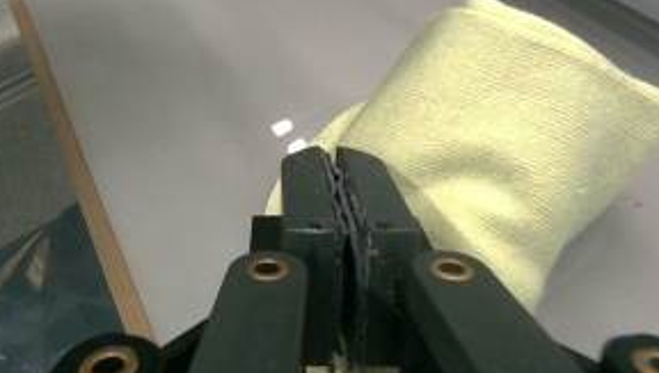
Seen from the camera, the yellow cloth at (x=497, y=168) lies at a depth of 8.0 cm.
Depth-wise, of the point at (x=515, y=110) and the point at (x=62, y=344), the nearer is the point at (x=515, y=110).
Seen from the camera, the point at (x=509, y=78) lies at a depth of 8.0 cm.
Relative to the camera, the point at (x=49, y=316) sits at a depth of 12.8 cm.
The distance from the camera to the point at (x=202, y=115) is 16.0 cm.
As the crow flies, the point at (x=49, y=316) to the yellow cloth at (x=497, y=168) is 11.8 cm.
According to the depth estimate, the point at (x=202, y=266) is 13.1 cm from the camera.
